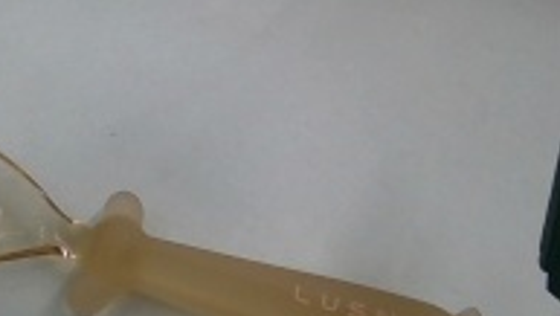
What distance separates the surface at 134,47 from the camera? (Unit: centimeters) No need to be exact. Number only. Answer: 18
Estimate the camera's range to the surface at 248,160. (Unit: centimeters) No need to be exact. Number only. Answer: 16
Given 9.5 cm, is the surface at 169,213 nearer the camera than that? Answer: Nope.
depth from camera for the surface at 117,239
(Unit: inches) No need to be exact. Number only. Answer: 5
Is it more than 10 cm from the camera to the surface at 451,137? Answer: Yep.
